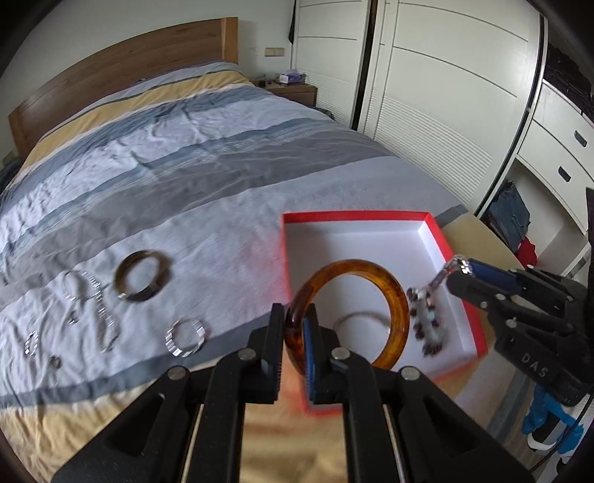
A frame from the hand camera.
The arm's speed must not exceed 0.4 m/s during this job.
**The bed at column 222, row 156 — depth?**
40.9 centimetres

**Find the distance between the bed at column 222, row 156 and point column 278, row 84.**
139.6 centimetres

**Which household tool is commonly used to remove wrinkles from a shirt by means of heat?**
A clothes iron

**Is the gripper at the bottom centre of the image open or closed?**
The gripper is closed around a brown ring-shaped object.

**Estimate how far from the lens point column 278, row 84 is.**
134.9 centimetres

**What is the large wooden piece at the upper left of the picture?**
A headboard

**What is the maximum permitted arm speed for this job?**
0.4 m/s

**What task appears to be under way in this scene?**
Jewellery is being gathered from the bed and placed into a box.

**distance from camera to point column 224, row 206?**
30.7 centimetres

